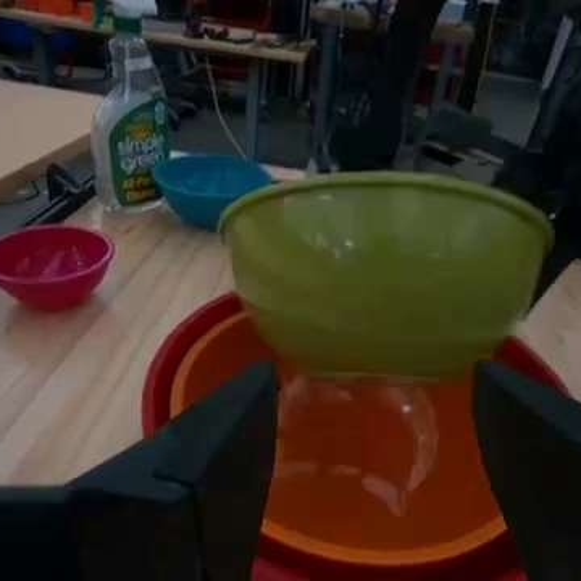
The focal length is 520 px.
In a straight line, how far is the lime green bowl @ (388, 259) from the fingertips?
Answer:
10.3 centimeters
